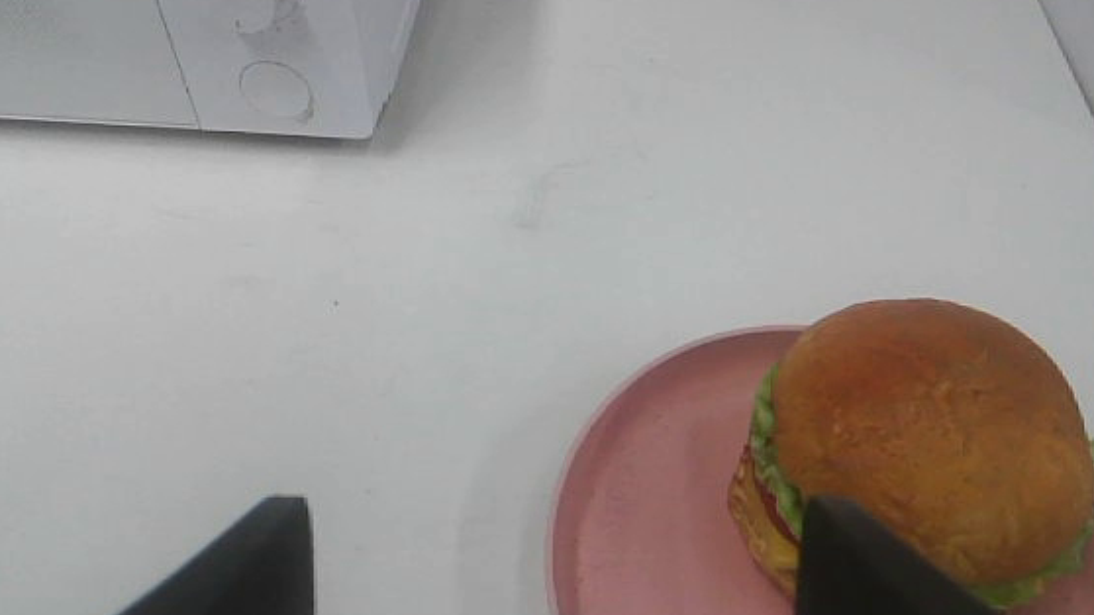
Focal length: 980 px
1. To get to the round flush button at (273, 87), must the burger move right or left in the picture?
left
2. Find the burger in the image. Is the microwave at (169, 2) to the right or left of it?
left
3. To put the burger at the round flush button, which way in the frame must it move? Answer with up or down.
up
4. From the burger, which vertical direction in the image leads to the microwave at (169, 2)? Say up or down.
up
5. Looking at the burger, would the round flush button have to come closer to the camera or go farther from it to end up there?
closer
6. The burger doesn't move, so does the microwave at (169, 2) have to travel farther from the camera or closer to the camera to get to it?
closer
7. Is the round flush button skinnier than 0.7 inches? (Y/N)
N
